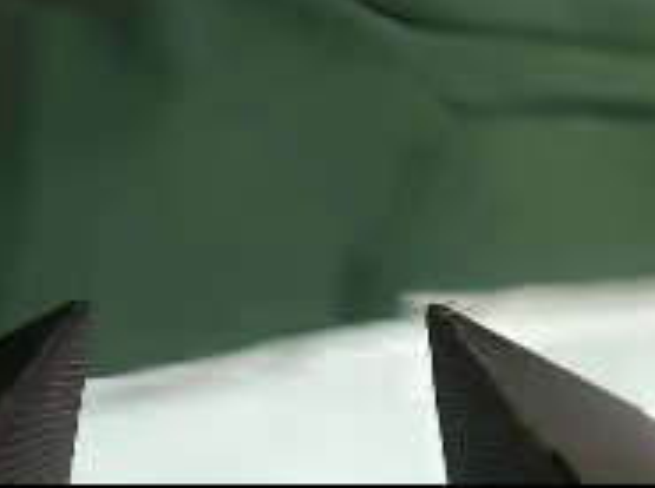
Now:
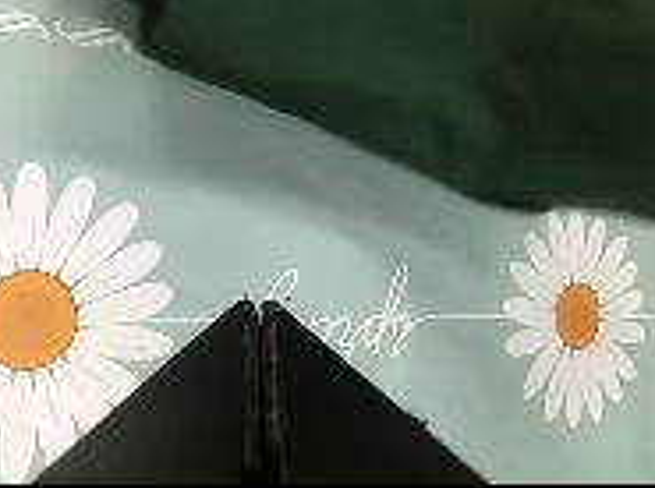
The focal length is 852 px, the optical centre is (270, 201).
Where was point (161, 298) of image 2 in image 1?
out of view
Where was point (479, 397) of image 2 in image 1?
out of view
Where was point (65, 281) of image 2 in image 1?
out of view
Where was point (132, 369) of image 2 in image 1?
out of view
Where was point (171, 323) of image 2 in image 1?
out of view
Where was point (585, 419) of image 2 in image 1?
out of view
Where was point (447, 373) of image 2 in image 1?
out of view
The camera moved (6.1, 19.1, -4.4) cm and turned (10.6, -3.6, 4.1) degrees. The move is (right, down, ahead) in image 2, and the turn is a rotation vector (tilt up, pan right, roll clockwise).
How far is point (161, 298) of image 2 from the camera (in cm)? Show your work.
Match in image 1: out of view, so can't triangulate
Depth ≈ 35.3 cm
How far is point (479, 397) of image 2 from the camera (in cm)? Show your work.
Match in image 1: out of view, so can't triangulate
Depth ≈ 44.3 cm
